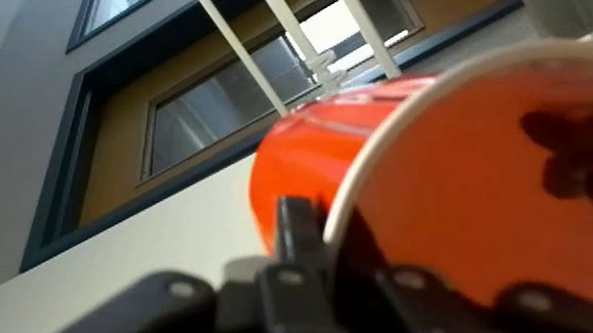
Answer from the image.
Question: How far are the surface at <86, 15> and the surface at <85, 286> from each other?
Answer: Somewhere around 3.031 meters.

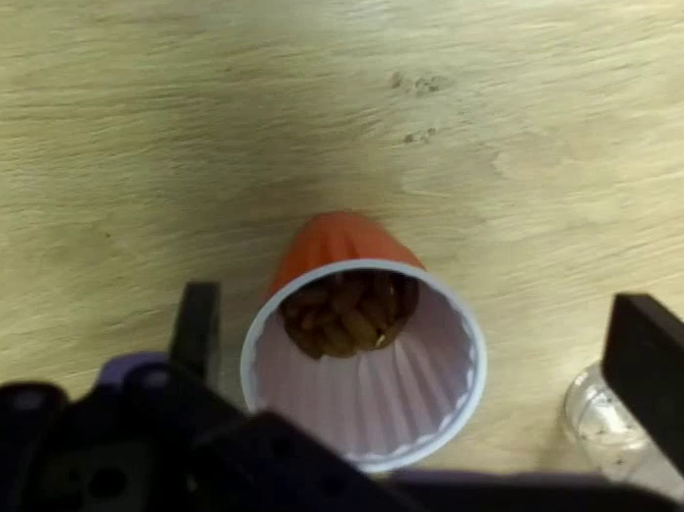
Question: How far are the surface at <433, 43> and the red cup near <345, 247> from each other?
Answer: Somewhere around 0.124 meters.

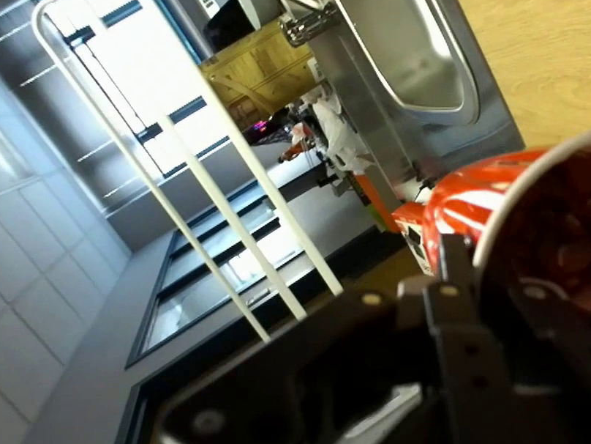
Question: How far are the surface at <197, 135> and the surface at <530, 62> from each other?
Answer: Somewhere around 4.808 meters.

